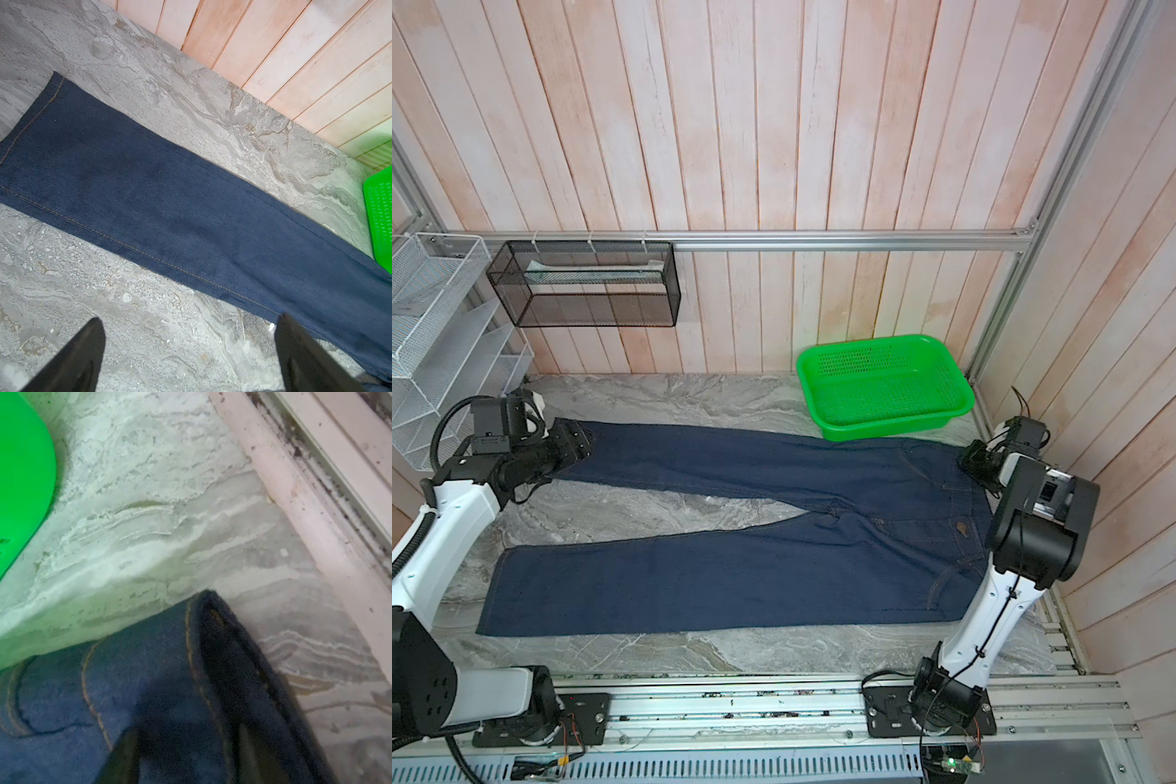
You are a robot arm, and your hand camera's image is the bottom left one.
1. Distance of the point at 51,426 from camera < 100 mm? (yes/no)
No
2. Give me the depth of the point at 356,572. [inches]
4.2 in
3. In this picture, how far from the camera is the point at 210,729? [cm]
8.7 cm
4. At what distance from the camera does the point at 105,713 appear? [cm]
9.6 cm
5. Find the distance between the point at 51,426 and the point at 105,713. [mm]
129 mm
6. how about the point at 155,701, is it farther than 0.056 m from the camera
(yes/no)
Yes
